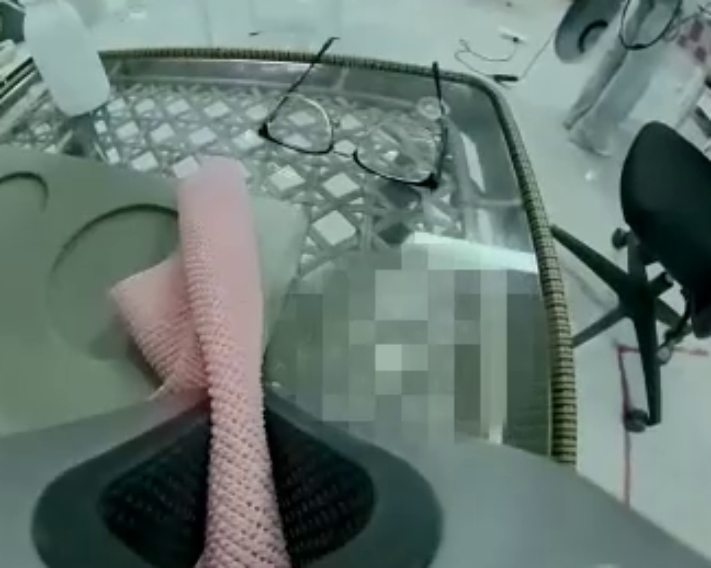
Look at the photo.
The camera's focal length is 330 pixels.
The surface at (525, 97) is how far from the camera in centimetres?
155.3
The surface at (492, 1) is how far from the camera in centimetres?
235.0
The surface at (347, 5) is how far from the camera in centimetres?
191.4
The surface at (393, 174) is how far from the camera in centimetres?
25.7
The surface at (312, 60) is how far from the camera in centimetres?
30.8
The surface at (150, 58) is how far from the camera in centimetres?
29.3
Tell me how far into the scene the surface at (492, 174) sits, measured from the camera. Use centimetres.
27.3
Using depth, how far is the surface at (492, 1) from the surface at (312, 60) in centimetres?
326.8
